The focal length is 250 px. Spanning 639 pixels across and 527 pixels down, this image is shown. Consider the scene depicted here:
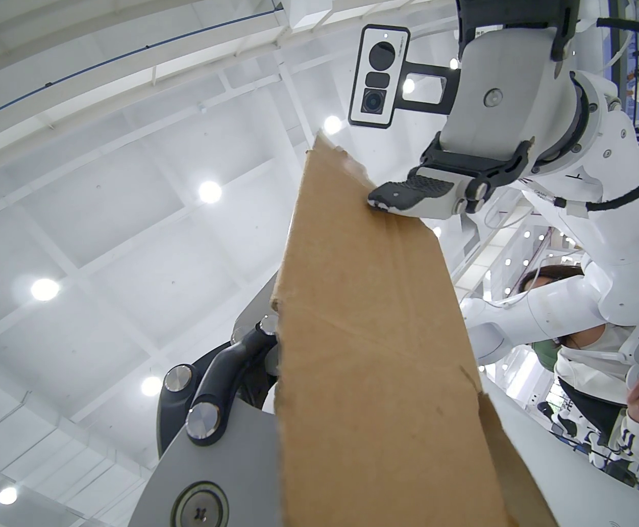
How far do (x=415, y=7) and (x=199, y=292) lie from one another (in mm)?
6044

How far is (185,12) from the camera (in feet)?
8.706

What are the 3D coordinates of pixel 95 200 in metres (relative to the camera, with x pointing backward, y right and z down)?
(-3.152, -3.210, -0.882)

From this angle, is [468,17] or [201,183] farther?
[201,183]

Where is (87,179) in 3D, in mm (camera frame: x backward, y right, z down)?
(-3021, -3225, -1148)

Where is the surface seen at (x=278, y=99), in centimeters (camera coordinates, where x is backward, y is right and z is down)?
(-369.6, -68.6, -258.3)

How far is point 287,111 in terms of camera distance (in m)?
3.786

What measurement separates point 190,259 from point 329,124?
3221 millimetres

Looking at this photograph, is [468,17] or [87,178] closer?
[468,17]

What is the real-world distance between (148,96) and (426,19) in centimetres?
476.0

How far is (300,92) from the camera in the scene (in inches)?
148.21

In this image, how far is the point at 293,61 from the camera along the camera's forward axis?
3612mm

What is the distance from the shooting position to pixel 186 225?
12.283 feet

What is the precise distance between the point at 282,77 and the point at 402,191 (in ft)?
14.974

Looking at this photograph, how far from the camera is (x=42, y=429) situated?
336.9cm

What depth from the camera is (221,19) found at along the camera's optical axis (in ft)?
9.508

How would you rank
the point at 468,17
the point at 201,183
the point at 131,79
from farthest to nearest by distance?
the point at 201,183, the point at 131,79, the point at 468,17

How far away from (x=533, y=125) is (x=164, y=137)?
4365mm

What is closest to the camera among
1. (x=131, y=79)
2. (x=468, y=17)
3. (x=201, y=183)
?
(x=468, y=17)

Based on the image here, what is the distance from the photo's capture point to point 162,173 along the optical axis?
343.1 centimetres

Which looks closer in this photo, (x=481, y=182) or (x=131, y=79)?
(x=481, y=182)

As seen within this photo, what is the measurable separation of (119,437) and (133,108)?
5609 mm

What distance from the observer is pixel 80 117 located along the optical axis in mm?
2665
